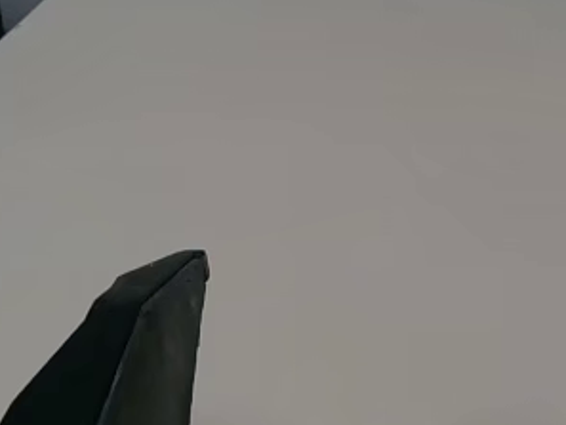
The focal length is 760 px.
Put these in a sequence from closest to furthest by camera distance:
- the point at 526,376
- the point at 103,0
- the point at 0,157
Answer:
the point at 526,376
the point at 0,157
the point at 103,0

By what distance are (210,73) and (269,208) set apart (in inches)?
4.17

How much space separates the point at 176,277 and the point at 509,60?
0.976ft

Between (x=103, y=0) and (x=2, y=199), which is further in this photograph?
(x=103, y=0)

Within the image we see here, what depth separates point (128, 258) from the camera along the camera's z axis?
24.6 centimetres

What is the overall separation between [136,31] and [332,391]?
24.5 centimetres

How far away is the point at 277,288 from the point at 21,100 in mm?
162

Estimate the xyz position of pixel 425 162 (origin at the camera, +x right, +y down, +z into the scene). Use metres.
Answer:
(0.056, -0.019, 0.292)

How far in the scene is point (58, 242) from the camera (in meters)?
0.26

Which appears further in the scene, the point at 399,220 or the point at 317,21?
the point at 317,21

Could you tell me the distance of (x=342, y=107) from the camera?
1.075 feet

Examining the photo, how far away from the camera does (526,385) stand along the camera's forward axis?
20.3cm

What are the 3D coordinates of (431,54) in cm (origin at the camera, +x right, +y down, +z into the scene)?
(7.3, -7.7, 36.7)

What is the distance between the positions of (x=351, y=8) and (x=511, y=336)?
0.24 m

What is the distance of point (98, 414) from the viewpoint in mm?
78

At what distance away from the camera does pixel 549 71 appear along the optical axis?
0.35m

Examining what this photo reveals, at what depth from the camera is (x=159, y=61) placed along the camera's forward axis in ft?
1.18

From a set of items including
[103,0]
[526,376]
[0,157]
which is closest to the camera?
[526,376]

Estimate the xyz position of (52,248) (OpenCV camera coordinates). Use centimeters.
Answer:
(-7.4, 1.2, 25.2)

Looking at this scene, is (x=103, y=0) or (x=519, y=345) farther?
(x=103, y=0)

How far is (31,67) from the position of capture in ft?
1.18

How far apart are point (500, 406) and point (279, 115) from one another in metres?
0.17

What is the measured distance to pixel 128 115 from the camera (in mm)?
321
